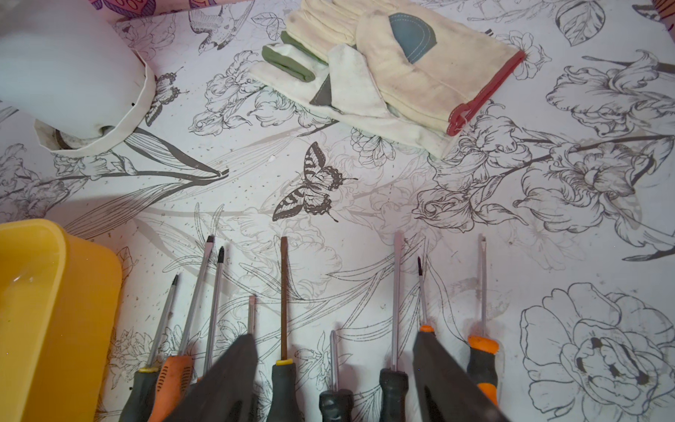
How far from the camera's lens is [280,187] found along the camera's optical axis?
0.870 ft

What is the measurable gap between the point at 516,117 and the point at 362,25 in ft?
0.621

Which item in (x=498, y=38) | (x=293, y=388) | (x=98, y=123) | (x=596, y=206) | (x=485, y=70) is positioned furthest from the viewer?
(x=98, y=123)

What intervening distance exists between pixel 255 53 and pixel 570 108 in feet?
1.206

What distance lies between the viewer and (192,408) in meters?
0.063

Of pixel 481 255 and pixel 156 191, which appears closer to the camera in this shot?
pixel 481 255

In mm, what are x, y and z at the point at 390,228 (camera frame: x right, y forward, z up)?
(48, 234, -15)

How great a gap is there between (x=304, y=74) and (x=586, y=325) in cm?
33.7

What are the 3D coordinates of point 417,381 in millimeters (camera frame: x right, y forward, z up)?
(35, 114, -71)

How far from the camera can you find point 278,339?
217mm

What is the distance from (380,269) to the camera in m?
0.224

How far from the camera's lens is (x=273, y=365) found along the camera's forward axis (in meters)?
0.199

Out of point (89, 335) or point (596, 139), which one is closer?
point (89, 335)

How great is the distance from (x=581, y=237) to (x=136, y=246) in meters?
0.419

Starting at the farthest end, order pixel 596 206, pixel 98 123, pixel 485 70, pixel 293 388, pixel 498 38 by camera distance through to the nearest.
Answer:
pixel 98 123 > pixel 498 38 > pixel 485 70 > pixel 596 206 > pixel 293 388

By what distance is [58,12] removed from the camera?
0.239 meters

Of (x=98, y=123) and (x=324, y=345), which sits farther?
(x=98, y=123)

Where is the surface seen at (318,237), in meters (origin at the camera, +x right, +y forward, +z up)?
(-0.019, 0.241, -0.023)

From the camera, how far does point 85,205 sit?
0.294 m

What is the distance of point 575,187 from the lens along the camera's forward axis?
22.1 cm

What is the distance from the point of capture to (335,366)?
195 mm

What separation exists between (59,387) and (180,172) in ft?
0.644

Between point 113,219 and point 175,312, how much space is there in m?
0.136
